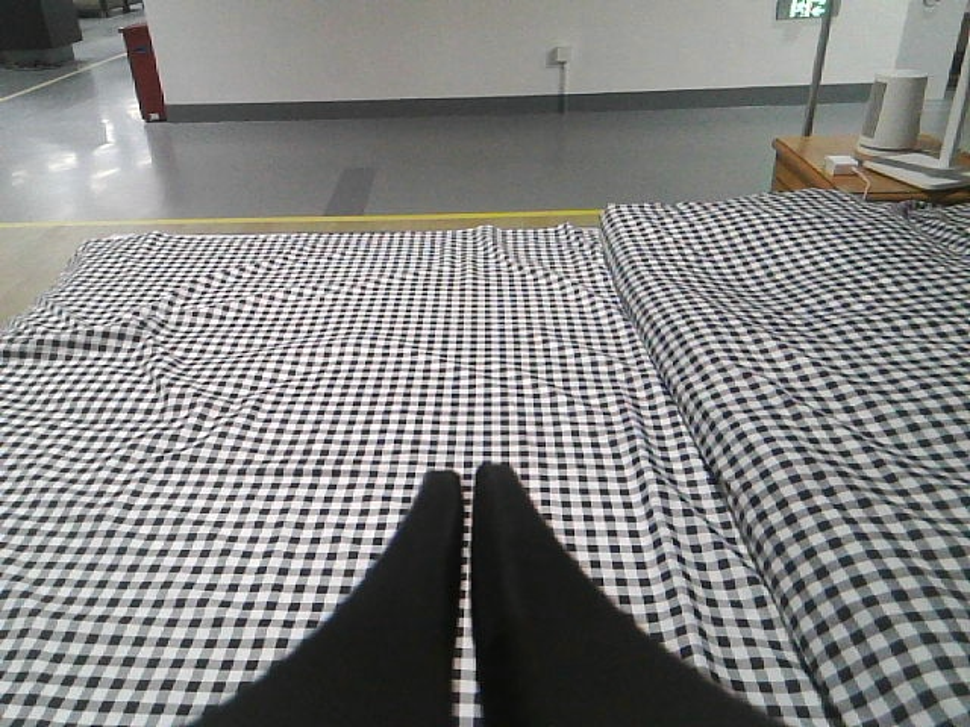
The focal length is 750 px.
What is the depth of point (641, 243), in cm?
124.9
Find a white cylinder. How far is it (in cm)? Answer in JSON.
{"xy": [890, 127], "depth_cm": 180.0}
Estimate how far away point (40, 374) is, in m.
1.04
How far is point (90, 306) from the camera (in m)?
1.21
